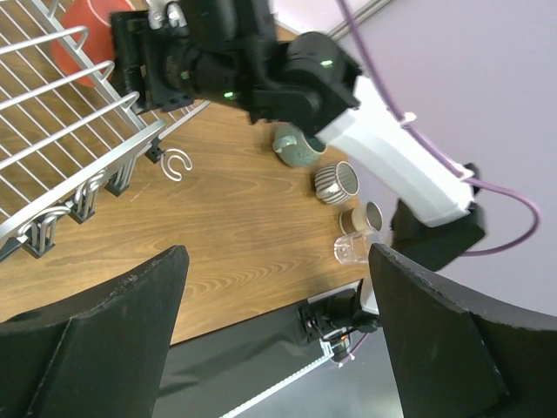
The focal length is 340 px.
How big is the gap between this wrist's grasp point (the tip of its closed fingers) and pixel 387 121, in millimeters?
216

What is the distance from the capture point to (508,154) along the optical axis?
77.4 cm

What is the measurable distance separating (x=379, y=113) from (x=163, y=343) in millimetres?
266

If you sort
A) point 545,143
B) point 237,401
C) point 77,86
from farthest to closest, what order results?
point 545,143 → point 237,401 → point 77,86

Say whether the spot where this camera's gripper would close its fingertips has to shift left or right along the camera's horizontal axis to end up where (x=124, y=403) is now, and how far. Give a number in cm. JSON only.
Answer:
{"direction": "left", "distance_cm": 4.0}

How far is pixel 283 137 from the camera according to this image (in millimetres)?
707

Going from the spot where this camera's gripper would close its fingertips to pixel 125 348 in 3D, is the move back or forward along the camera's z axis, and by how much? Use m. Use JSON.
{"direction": "back", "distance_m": 0.058}

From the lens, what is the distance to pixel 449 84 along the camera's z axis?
2.790 feet

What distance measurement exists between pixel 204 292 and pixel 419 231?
33.6cm

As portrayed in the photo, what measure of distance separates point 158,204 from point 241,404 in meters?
0.339

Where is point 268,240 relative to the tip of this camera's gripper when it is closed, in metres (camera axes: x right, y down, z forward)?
(-0.024, 0.040, 0.523)

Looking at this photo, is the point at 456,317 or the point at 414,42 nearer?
the point at 456,317

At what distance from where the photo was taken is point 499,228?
794 millimetres

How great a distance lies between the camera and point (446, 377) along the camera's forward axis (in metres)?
0.082

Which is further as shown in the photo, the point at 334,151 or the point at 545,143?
the point at 334,151

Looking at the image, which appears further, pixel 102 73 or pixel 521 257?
pixel 521 257

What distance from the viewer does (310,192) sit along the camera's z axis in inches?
32.00

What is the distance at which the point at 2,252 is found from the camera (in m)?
0.306

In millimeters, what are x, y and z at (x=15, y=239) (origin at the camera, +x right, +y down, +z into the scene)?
(-246, 25, 310)

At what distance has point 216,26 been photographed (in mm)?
267

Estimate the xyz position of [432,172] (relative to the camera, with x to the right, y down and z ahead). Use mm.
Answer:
(151, -39, 338)

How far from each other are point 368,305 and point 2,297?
54.7cm

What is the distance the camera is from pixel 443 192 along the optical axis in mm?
347

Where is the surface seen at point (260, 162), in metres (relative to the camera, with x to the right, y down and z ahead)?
(-0.044, -0.103, 0.714)

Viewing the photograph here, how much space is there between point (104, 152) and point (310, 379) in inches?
21.05

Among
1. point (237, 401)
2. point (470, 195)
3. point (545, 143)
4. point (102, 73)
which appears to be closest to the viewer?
point (102, 73)

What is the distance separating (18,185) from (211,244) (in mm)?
277
